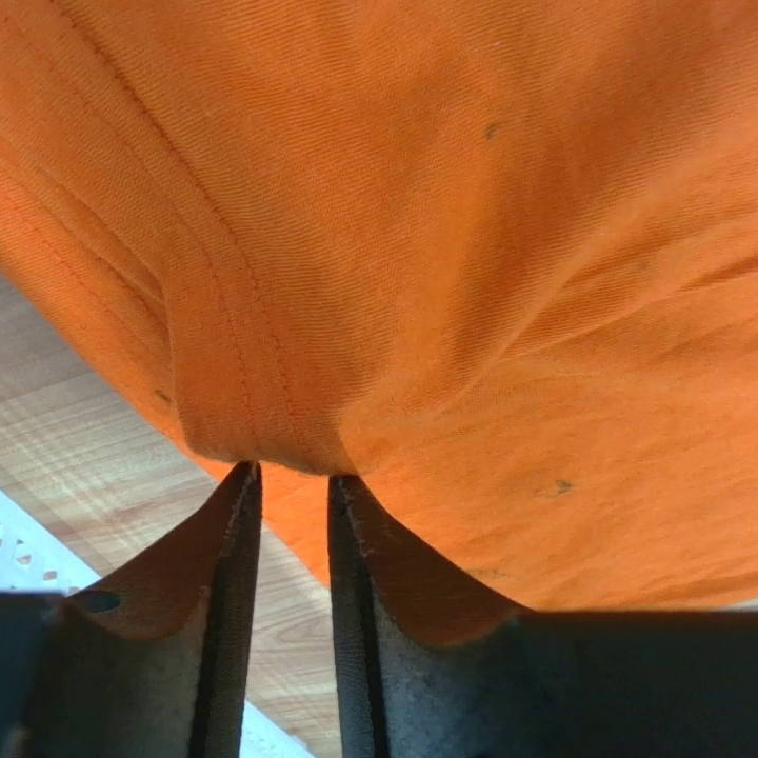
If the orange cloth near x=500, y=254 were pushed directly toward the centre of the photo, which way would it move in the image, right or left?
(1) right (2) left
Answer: 2
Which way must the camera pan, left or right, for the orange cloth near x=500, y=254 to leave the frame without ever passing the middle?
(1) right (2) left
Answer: 2
